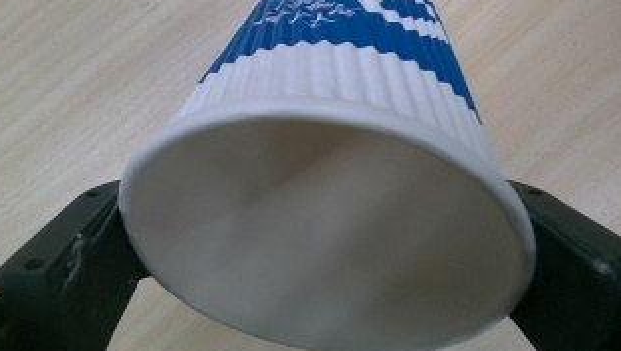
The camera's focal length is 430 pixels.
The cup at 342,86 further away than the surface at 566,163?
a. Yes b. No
b
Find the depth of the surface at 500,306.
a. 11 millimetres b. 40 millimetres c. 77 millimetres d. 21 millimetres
c
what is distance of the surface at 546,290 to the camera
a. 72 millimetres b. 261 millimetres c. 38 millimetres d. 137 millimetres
a
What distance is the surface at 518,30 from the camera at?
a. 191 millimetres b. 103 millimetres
a
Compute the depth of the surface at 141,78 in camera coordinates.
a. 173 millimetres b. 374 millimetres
a
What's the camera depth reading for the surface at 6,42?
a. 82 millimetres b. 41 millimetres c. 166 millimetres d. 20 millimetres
c
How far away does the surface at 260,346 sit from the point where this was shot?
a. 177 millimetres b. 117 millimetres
a
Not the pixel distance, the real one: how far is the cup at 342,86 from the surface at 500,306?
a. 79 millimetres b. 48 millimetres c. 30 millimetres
b
